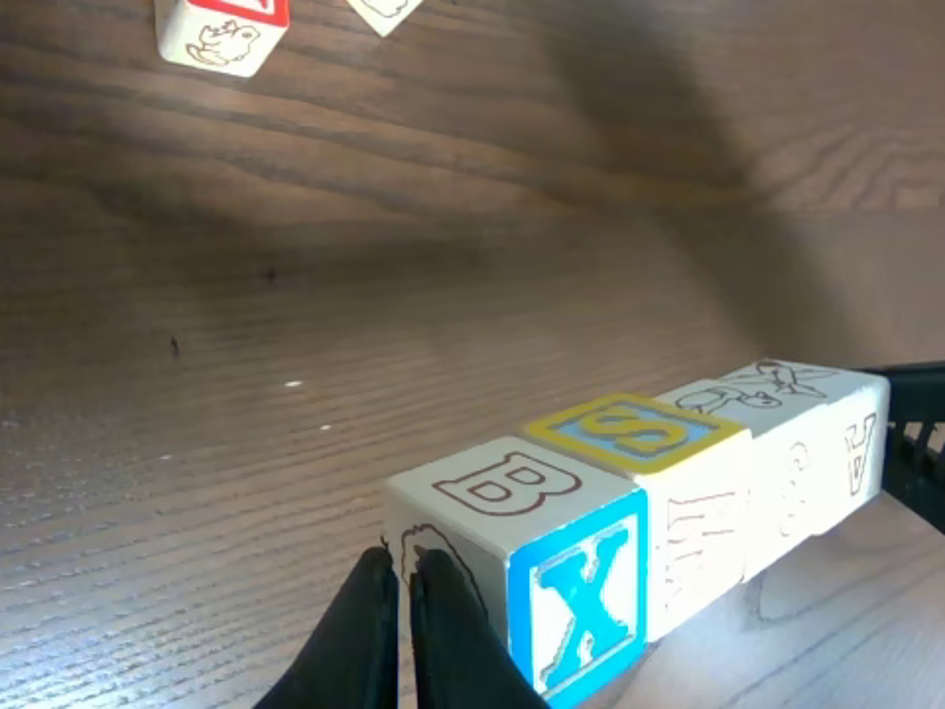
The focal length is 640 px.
What's the approach-axis offset to the red-faced cube from the fingertips in cm? Answer in a sentence.
Answer:
Along where the gripper points, the separation between its tips and the red-faced cube is 13.0 centimeters.
What left/right and up/down correction puts the red-faced cube dead ahead of the jaws in cm? Answer in a sentence.
Answer:
To line the gripper up with the red-faced cube, it should move 5.2 centimeters to the left and 7.6 centimeters up.
